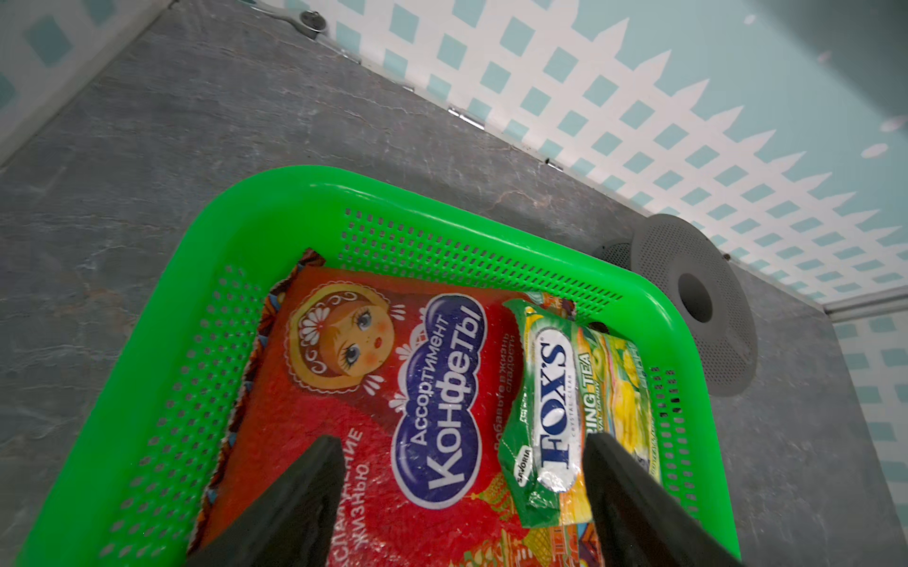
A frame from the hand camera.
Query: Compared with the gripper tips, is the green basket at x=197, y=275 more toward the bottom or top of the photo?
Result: top
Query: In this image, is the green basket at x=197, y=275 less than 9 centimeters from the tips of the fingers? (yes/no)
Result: no
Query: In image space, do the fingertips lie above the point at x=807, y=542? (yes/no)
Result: yes
